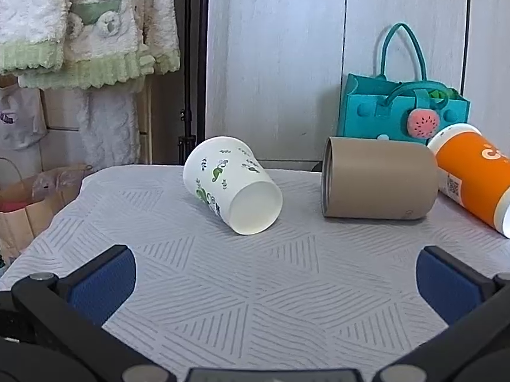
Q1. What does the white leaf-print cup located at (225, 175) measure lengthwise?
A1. 9.8cm

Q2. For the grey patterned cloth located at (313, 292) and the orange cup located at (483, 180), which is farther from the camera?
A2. the orange cup

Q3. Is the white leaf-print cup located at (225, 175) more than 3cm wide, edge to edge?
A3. yep

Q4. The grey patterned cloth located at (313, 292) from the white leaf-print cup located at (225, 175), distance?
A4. 12.8cm

